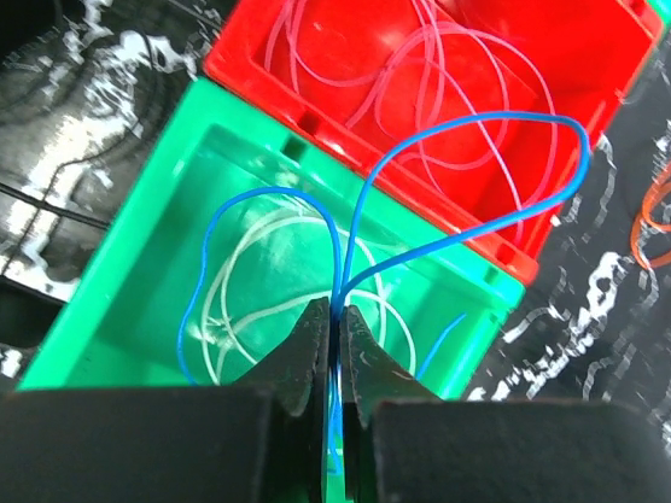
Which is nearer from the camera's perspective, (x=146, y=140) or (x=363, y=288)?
(x=146, y=140)

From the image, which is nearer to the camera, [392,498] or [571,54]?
[392,498]

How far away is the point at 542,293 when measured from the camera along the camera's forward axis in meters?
0.287

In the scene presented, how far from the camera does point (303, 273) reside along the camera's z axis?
0.233m

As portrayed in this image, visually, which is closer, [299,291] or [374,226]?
[374,226]

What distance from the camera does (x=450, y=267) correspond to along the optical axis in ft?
0.565

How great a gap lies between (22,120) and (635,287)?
0.360 m

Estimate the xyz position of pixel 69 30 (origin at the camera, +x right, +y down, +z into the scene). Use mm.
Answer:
(-107, -89, 190)

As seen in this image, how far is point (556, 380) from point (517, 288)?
0.157 m

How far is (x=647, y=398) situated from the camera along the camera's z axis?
33.3 cm

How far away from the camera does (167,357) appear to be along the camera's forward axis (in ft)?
0.713

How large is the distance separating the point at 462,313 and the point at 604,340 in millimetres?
145

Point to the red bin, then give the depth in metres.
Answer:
(260, 34), 0.139 metres

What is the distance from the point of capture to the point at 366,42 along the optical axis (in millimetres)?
225

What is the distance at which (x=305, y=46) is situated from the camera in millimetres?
215

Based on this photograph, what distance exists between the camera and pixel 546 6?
207 millimetres

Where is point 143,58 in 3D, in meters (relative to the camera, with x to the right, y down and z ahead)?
(-0.081, -0.082, 0.199)

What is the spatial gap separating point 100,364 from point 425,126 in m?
0.192

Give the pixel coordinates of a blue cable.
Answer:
(464, 192)
